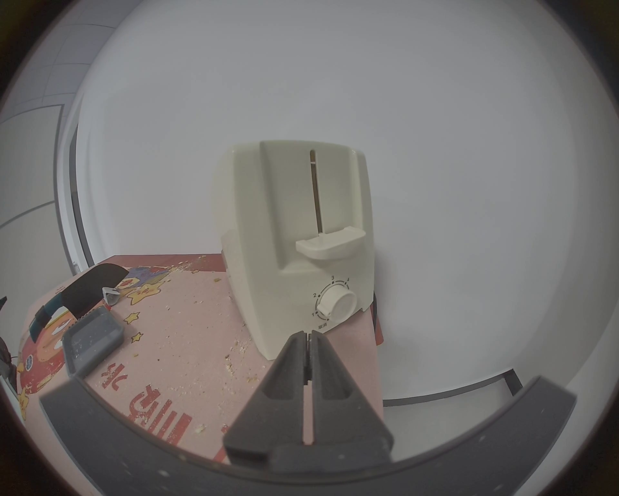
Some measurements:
Query: Estimate how far from the lens the round dial at column 336, row 302 is. Answer in cm.
Result: 11.9cm
Query: Which is the more distant of the spot at column 221, row 294 and the spot at column 278, row 226?
Result: the spot at column 221, row 294
Query: If you stretched a string from the round dial at column 336, row 302 straight to the spot at column 301, row 212, how long would it be, in cm?
Result: 6.9cm
Query: Check whether the distance from the camera to the spot at column 301, row 212 is below 6cm. True or false?
Result: false
Query: Please identify which of the spot at column 266, row 165 and the spot at column 387, row 354 is nearest the camera.
Result: the spot at column 266, row 165
Query: I need to know which of the spot at column 203, row 208 and the spot at column 375, row 145 is farther from the camera.
Result: the spot at column 203, row 208
Query: need distance the spot at column 387, row 354 to the spot at column 278, row 226
Answer in cm.
Result: 50.4cm
